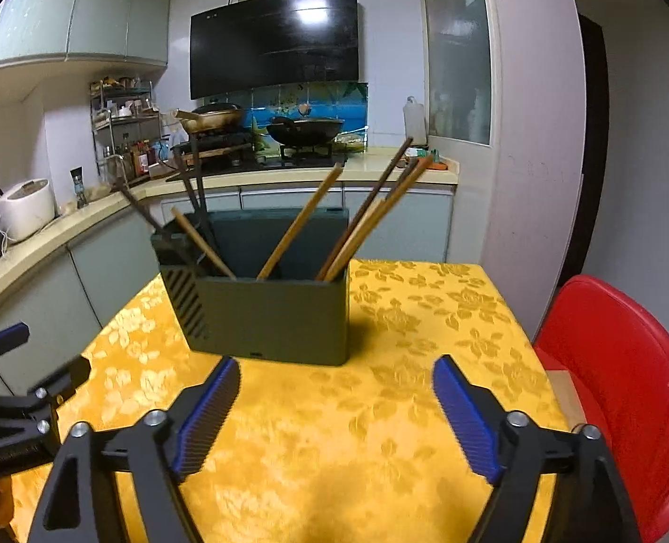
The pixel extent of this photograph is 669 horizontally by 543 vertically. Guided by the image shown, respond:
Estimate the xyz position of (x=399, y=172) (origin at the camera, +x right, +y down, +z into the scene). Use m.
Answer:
(0.213, -0.326, 0.898)

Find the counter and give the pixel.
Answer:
[75, 217]

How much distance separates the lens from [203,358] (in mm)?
333

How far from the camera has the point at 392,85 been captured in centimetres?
121.2

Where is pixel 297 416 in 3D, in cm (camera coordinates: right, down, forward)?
(-3.7, 14.4, 26.2)

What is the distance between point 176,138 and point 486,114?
1.47 metres

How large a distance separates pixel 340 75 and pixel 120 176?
111.5cm

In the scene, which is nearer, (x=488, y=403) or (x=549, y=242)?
(x=488, y=403)

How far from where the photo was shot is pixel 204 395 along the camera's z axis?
0.08 m

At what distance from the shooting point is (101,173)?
3.370 ft

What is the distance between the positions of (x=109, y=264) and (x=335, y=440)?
996 mm

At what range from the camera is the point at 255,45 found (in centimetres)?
103.1

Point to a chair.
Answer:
[618, 387]

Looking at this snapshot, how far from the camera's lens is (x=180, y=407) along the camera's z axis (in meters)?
0.07

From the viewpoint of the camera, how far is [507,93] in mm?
522

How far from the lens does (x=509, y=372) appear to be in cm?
29.1

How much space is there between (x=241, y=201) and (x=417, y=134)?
33.23 inches

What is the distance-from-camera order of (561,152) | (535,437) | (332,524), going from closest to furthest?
(535,437)
(332,524)
(561,152)

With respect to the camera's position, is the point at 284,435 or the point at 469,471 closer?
the point at 469,471
